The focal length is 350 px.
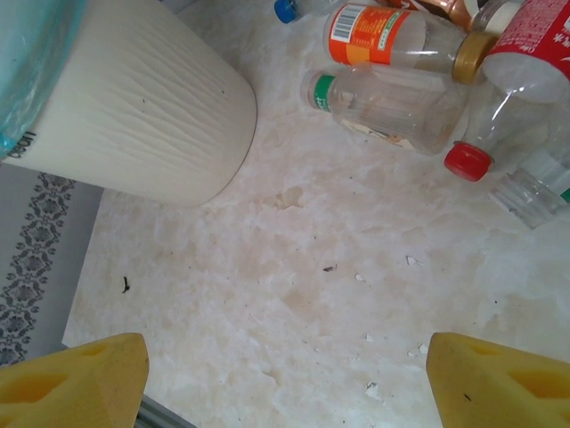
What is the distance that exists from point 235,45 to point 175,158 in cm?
26.7

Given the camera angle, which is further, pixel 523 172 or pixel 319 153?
pixel 319 153

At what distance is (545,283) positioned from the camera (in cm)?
24.1

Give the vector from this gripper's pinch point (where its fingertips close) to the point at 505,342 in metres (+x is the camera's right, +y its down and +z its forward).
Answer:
(0.156, 0.053, 0.153)

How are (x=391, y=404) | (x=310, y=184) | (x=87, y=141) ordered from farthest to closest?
(x=310, y=184), (x=87, y=141), (x=391, y=404)

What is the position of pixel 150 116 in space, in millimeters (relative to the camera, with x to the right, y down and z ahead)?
(-143, -108, 370)

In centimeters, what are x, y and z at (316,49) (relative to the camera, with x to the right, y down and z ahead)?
(4.0, -21.4, 44.4)

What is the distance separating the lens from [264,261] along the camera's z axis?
0.406m

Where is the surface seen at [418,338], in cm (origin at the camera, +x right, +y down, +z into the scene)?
(10.8, 9.8, 28.3)

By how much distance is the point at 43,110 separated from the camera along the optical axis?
29.8cm

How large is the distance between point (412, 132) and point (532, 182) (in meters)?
0.092

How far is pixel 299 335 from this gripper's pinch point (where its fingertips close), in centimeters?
27.2

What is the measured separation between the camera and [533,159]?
237 millimetres

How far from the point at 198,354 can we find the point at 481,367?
1.374ft

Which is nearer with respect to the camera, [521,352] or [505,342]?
[521,352]

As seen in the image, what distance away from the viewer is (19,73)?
284mm

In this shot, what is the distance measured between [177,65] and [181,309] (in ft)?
1.012

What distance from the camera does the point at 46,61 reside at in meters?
0.291

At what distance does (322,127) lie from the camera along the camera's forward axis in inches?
15.91

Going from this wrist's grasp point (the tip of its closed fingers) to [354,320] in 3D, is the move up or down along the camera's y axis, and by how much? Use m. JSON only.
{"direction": "down", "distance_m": 0.059}

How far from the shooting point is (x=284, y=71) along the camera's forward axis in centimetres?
47.1

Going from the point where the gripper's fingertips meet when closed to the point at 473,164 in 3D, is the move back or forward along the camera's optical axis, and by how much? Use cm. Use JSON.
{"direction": "forward", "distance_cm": 15.9}

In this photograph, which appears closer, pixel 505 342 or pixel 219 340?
pixel 505 342

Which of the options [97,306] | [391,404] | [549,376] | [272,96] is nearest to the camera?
[549,376]

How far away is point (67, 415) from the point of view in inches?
2.42

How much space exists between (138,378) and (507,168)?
293 millimetres

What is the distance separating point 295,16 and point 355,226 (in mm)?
300
